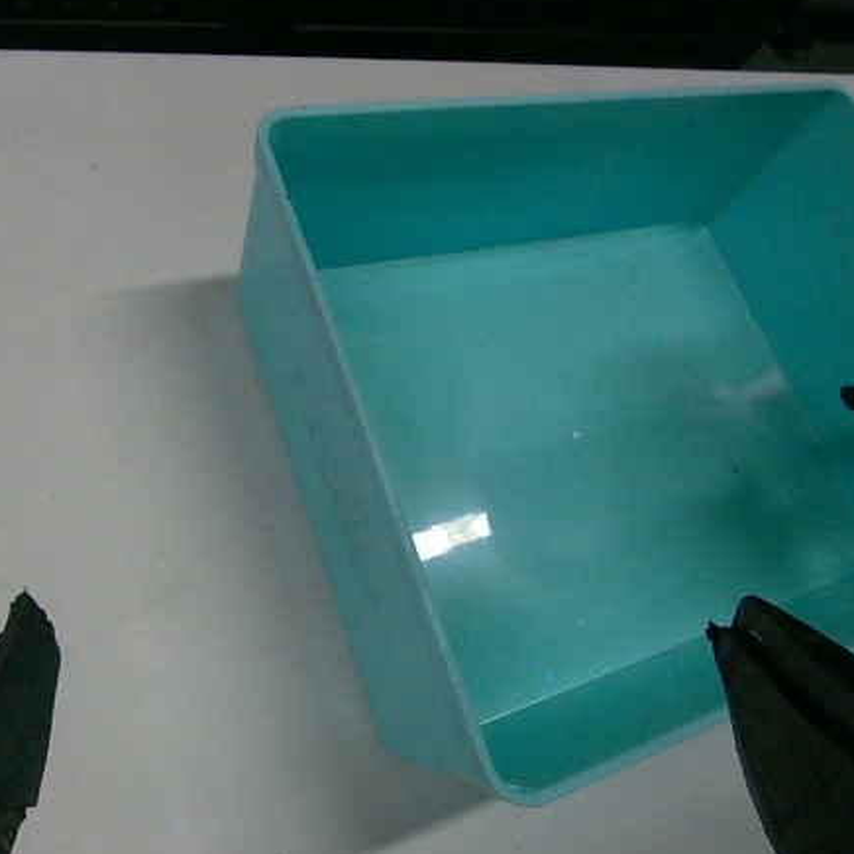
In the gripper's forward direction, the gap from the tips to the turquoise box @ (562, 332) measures 12.1in.
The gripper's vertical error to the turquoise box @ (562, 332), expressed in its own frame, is 3.2in down.
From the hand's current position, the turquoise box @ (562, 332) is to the right.
